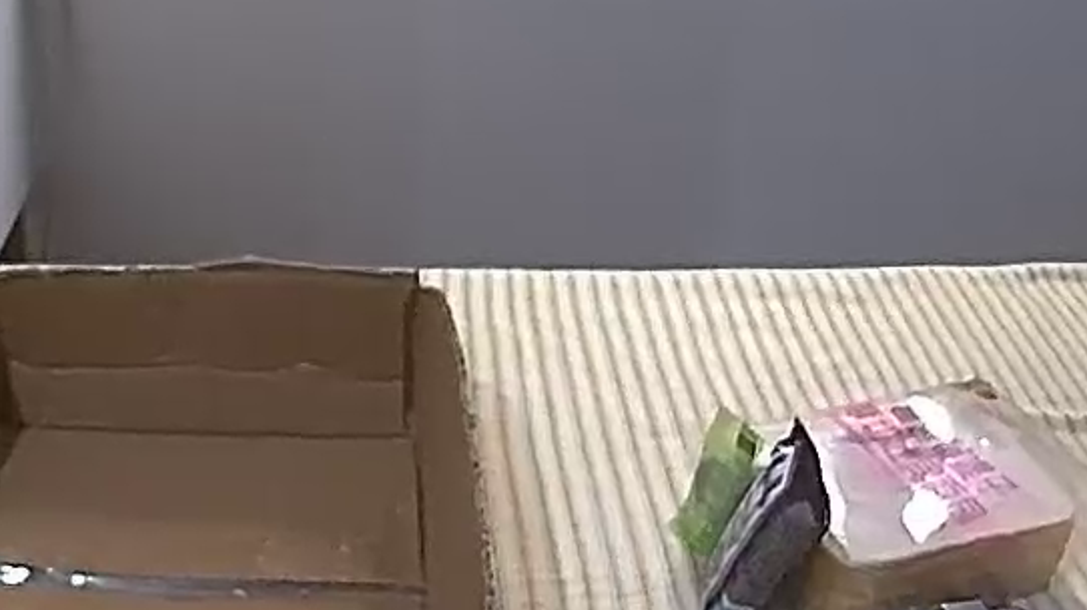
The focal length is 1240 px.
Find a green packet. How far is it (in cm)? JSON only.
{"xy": [725, 462], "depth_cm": 36.8}
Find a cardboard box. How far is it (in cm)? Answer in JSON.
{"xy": [147, 544], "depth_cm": 37.2}
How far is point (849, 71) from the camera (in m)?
0.931
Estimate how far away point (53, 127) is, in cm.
94.0
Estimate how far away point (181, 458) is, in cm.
41.1
